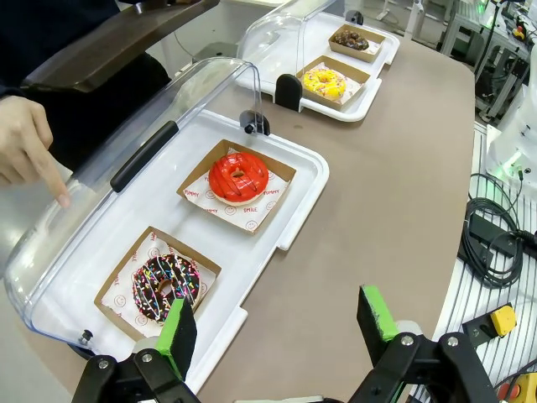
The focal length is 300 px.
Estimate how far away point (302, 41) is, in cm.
48.6
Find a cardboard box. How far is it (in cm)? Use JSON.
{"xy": [349, 71], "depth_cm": 64.0}
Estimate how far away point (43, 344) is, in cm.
34.7
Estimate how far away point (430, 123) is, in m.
0.591
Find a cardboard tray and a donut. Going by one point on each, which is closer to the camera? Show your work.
Cardboard tray: pixel (370, 35), depth ≈ 74.6 cm
Donut: pixel (239, 175), depth ≈ 47.2 cm
Depths: 47.2 < 74.6
Answer: donut
